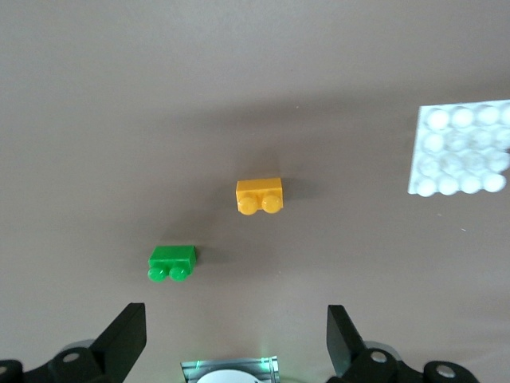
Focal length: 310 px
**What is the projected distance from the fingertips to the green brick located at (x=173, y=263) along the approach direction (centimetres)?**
29.6

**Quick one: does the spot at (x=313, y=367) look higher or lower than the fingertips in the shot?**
lower

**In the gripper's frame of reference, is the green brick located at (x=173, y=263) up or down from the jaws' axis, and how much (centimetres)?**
6.7 down

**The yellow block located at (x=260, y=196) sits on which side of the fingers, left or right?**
right

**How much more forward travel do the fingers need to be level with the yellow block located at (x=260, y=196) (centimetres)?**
25.4

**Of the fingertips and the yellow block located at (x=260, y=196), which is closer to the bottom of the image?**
the fingertips

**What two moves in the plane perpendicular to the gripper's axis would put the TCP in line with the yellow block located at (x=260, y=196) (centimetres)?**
1.3 to the right; 3.8 up

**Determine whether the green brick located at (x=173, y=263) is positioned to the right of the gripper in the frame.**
nope

